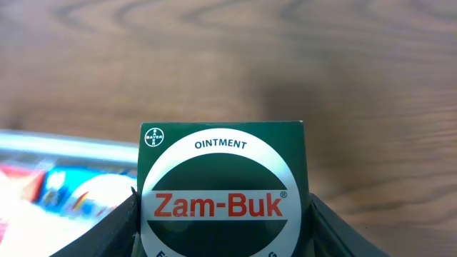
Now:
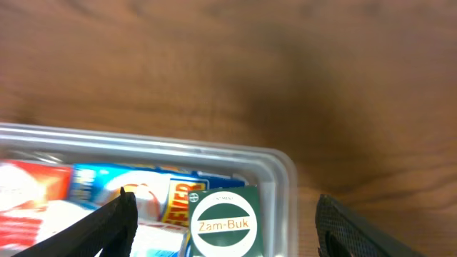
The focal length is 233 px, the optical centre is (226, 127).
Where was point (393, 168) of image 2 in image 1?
[381, 176]
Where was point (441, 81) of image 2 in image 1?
[442, 79]
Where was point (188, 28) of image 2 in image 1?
[169, 34]
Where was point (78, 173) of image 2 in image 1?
[52, 177]
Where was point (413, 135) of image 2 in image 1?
[406, 140]
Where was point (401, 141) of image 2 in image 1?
[392, 147]
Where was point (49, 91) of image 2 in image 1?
[38, 98]
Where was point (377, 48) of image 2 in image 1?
[368, 45]
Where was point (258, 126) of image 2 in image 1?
hidden
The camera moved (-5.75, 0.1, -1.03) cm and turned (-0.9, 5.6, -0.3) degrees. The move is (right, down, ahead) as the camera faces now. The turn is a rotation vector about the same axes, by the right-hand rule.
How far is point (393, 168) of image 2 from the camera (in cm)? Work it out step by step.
In image 1: (381, 176)
Lens distortion: small
Corrected for the turn = (381, 176) rotated by (0.9, -5.6, 0.3) degrees = (349, 170)
Disparity in x = 349 - 393 = -44 px
Pixels from centre = 349 - 226 = 123 px
Depth = (focal length * move right - pixels from centre * move ahead) / disparity = (233 * (-5.75) - 123 * (-1.03)) / (-44) = (-1339.75 - (-126.69)) / (-44) = -1213.06 / (-44) = 27.6 cm
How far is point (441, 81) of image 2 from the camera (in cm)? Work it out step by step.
In image 1: (442, 79)
Lens distortion: small
Corrected for the turn = (442, 79) rotated by (0.9, -5.6, 0.3) degrees = (404, 80)
Disparity in x = 404 - 441 = -37 px
Pixels from centre = 404 - 226 = 178 px
Depth = (focal length * move right - pixels from centre * move ahead) / disparity = (233 * (-5.75) - 178 * (-1.03)) / (-37) = (-1339.75 - (-183.34)) / (-37) = -1156.41 / (-37) = 31.3 cm
